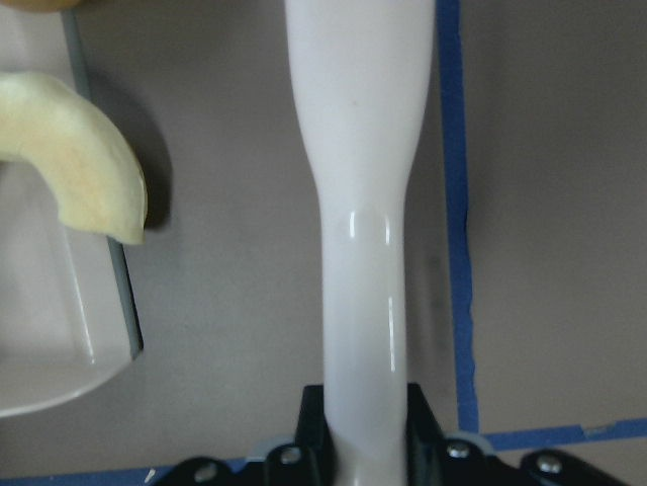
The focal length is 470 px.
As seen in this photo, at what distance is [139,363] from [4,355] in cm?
6.3

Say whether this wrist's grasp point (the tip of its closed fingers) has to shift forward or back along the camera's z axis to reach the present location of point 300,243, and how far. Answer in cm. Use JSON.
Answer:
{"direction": "forward", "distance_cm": 5.1}

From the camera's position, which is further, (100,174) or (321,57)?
(100,174)

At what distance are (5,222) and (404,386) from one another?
19.3 centimetres

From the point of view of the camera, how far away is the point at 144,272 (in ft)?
0.708

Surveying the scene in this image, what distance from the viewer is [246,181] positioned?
20.7cm

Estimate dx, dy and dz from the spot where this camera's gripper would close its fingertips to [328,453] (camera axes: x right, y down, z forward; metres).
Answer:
(-0.011, -0.003, -0.037)

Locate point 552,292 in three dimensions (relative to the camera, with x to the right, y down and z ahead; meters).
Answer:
(0.104, 0.022, 0.215)

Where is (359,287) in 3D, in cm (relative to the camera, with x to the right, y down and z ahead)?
(0.9, 1.1, 12.0)

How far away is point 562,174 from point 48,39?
23.1cm

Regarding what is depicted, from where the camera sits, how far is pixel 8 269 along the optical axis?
0.214 meters

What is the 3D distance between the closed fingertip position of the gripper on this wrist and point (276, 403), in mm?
76

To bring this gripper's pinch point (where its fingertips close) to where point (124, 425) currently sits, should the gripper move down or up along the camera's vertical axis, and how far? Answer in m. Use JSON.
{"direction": "down", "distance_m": 0.030}

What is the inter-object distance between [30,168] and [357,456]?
18.7cm

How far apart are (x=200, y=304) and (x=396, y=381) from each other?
12.1cm

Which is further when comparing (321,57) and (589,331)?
(589,331)

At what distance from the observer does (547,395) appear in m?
0.223

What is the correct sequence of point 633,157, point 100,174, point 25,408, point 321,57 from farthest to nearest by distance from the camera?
point 25,408
point 633,157
point 100,174
point 321,57

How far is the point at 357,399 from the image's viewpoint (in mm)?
122

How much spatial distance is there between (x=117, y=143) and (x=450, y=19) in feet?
0.479

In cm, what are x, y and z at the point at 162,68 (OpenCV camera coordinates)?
(-7.0, -7.6, 20.1)

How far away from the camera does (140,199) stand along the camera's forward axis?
0.634ft

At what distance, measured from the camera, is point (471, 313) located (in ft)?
0.710

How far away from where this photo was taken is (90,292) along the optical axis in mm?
215

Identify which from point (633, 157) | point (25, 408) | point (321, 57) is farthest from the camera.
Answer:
point (25, 408)

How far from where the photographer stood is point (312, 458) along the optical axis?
112mm
